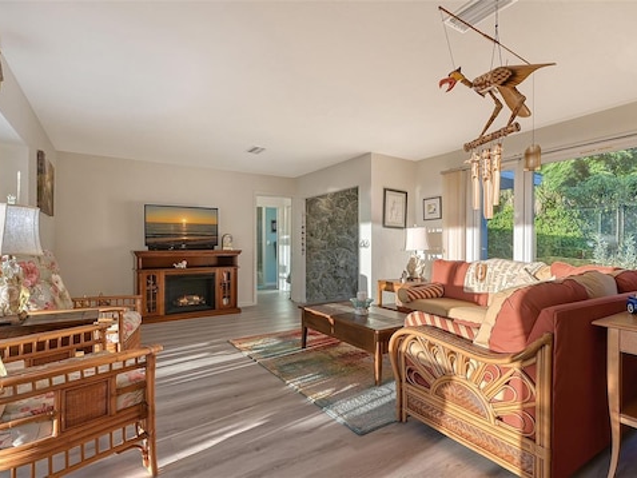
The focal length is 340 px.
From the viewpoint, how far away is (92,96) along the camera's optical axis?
9.81 ft

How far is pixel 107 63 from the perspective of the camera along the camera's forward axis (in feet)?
7.96

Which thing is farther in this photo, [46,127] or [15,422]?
[46,127]

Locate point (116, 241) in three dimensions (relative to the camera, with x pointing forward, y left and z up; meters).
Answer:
(5.14, 3.00, -0.03)

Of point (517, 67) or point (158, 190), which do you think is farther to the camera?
point (158, 190)

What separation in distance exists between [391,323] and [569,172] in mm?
2715

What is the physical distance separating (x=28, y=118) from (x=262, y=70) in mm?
2280

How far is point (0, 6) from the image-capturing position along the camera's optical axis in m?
1.85

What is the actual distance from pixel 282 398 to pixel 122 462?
0.98 meters

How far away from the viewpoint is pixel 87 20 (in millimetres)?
1970

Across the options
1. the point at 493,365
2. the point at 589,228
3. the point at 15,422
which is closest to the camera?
the point at 15,422

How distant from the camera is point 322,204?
235 inches

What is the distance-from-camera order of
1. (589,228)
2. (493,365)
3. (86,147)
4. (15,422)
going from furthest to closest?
(86,147)
(589,228)
(493,365)
(15,422)

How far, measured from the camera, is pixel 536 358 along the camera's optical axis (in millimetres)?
1354

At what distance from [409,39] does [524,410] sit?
2.14 meters

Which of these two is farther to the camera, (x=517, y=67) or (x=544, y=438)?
(x=517, y=67)

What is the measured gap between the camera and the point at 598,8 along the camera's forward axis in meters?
1.81

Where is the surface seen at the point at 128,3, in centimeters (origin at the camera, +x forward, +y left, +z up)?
(182, 100, 125)

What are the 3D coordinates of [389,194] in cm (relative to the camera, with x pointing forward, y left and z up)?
(491, -104, 65)

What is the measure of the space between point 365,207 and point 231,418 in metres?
3.38

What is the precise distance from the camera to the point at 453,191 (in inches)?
181

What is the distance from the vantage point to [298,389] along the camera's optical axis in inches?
98.9

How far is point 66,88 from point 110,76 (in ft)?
1.71
